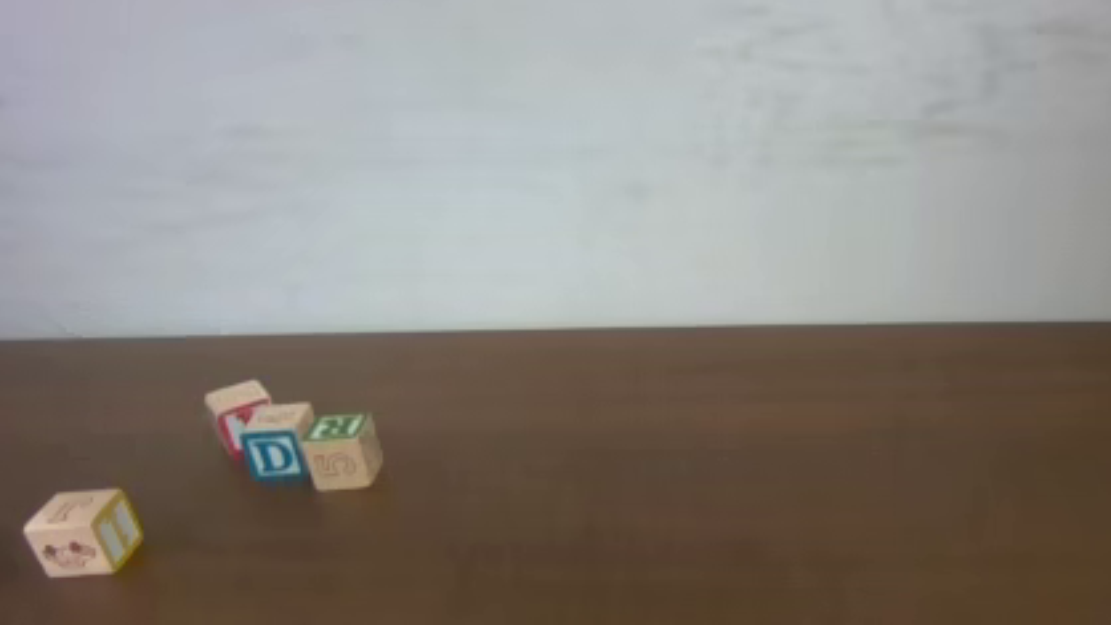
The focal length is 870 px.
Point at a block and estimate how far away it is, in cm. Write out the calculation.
Location: (86, 525)
Edges: (80, 494), (87, 573)
Size in the image = √((87 - 80)² + (573 - 494)²) = 79 px
Actual size ≈ 3.7 cm
Depth = focal length · actual size / size in the image = 870 · 3.7 / 79 = 40.7 cm
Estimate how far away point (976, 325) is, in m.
0.606
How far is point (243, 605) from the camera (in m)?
0.379
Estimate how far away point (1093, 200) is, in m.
0.569
